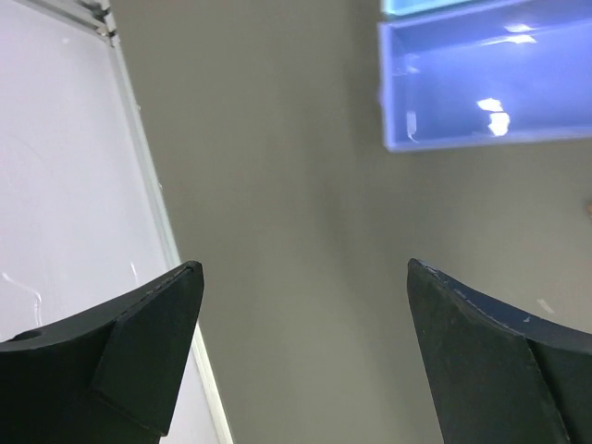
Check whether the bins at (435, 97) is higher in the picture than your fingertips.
yes
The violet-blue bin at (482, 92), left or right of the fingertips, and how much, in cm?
right by 13.1 cm
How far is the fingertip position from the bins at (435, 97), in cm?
19.6 cm
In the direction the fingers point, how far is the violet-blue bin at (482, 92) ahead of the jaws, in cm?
16.2 cm
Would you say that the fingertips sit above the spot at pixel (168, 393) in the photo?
yes
